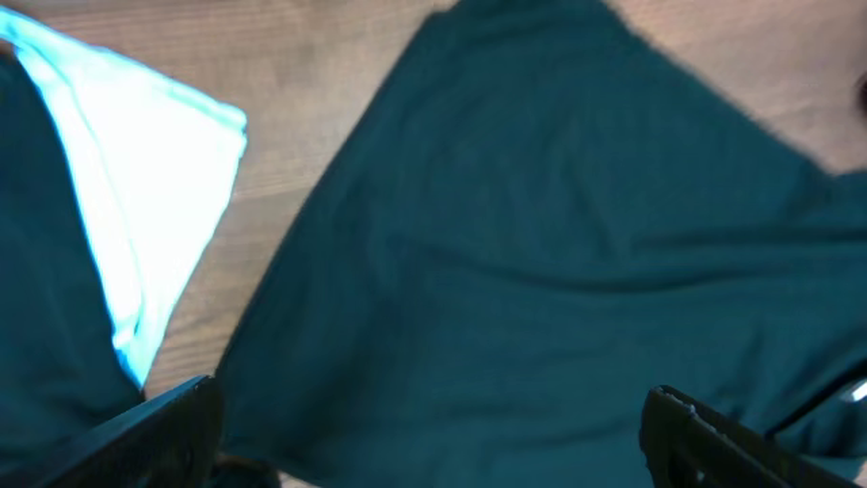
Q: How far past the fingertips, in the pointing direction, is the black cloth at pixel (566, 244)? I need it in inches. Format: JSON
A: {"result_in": 10.6}
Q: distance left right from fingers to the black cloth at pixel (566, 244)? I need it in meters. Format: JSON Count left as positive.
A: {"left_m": -0.113}
